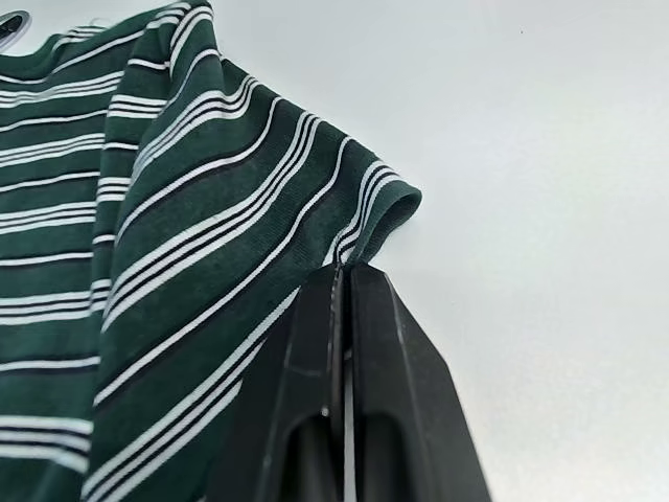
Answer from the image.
does the hem @ (371, 208) exceed 6 inches in distance from the camera
Answer yes or no.
Answer: no
If I'm looking through this camera, how far away is the point at (577, 238), in inches? Number only.
Answer: 4.1
For the point at (386, 112) and the point at (352, 280), which is farther from the camera?
Answer: point at (386, 112)
How far off is the point at (589, 260) from whoever took this picture, in inches? Number only.
Answer: 3.9
distance from camera to the point at (140, 455), in inches? Number only.
Answer: 3.2
